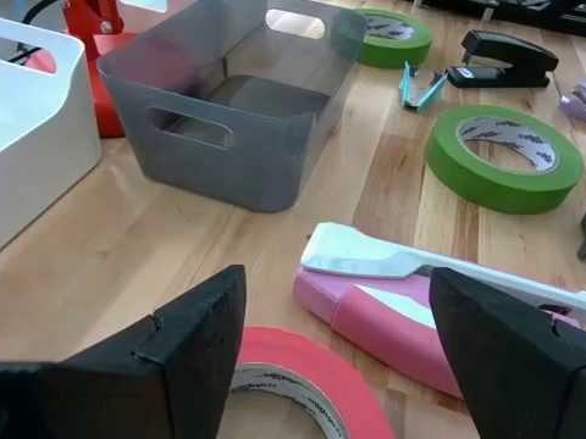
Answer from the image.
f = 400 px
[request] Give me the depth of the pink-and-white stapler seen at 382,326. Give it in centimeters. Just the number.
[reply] 19.1
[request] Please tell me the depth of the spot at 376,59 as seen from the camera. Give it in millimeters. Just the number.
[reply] 451
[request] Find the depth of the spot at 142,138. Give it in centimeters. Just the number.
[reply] 26.8
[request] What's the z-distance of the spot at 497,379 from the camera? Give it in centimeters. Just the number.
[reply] 7.5
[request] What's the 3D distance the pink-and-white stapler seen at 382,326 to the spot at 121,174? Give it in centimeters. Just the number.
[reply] 21.9
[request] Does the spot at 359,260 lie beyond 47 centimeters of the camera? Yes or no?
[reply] no
